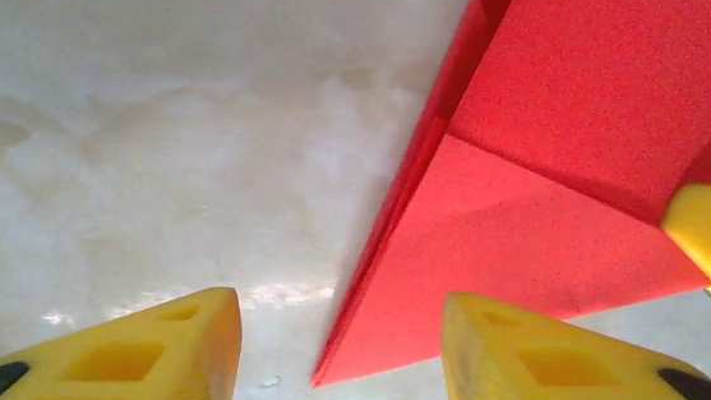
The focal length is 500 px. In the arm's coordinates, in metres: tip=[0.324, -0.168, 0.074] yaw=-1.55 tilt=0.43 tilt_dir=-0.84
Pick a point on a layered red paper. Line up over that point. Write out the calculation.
Layered red paper: at (594, 90)
Going straight down, the gripper lands at: (272, 209)
Error right in the picture ≈ 0.085 m
Error up in the picture ≈ 0.037 m
Picture right, in the arm's axes = (cos(yaw), sin(yaw)) = (cos(-1.55), sin(-1.55)) = (0.021, -1.000)
Picture up, in the arm's axes = (-sin(yaw), cos(yaw)) = (1.000, 0.021)
Move = error right * picture right + error up * picture up = 0.085 * (0.021, -1.000) + 0.037 * (1.000, 0.021) = (0.039, -0.084) m
Target = tip + move = (0.324, -0.168) + (0.039, -0.084) = (0.363, -0.252) m
Distance to move = sqrt(0.039^2 + (-0.084)^2) = 0.093 m
Lined up before moving (within 0.02 m)? 0.093 >= 0.02, so no
